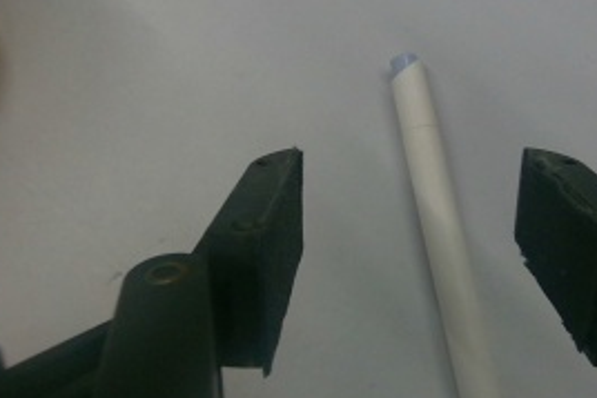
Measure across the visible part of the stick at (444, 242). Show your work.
Real size ≈ 1.3 cm
Opposite edges: (426, 247), (465, 237)
Size in the image = sqrt((465 - 426)^2 + (247 - 237)^2) = 40 px
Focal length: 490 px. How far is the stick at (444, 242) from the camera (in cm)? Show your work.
Distance from the camera = focal length * real size / size in the image = 490 * 1.3 / 40 = 15.9 cm
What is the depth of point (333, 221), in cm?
16.7
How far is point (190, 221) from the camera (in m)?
0.17
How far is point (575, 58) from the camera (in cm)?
18.3
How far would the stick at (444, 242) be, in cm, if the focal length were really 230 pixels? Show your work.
Distance from the camera = focal length * real size / size in the image = 230 * 1.3 / 40 = 7.5 cm
